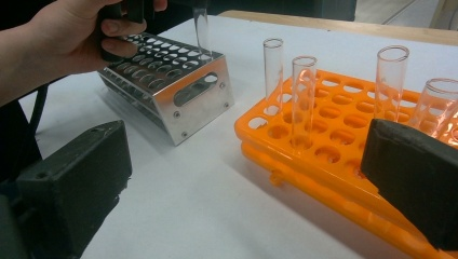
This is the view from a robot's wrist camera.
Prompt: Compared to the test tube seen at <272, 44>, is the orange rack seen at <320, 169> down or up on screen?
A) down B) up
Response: A

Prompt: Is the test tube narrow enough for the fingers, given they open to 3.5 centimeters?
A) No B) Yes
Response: B

